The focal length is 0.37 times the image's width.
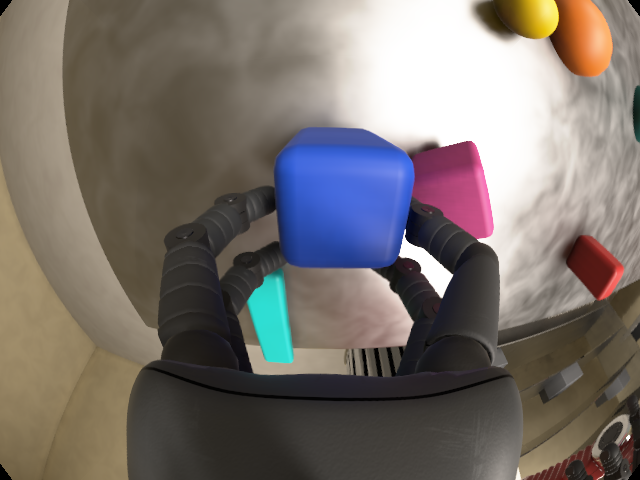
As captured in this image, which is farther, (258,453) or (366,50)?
(366,50)

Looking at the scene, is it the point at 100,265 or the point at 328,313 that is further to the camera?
the point at 100,265

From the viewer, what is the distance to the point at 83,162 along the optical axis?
0.489 feet

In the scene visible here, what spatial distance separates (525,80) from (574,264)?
264 millimetres

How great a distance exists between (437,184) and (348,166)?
65 millimetres

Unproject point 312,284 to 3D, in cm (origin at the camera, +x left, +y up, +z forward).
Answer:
(0.7, -4.3, 22.5)

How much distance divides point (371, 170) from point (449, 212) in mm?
71

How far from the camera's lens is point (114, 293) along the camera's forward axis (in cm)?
153.8

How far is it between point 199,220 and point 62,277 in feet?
10.85

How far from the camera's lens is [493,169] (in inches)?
6.20

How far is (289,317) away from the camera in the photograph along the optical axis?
25.3 cm

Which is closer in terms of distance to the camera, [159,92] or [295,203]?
[295,203]

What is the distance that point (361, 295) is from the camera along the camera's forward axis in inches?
9.17

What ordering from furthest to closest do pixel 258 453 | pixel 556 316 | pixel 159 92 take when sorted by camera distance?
1. pixel 556 316
2. pixel 159 92
3. pixel 258 453

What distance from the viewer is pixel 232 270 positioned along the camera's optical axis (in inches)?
4.64

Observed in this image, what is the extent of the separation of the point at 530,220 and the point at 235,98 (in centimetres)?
30.0

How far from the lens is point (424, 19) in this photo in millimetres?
100

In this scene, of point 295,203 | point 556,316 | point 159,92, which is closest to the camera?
point 295,203

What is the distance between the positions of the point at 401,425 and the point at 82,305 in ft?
11.46

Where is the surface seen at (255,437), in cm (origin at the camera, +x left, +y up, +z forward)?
(0.9, -2.6, 2.3)

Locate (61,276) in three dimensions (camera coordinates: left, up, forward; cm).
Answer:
(301.2, -42.5, 151.1)

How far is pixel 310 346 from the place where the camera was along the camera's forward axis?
0.29 meters

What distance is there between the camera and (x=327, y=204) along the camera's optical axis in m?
0.08
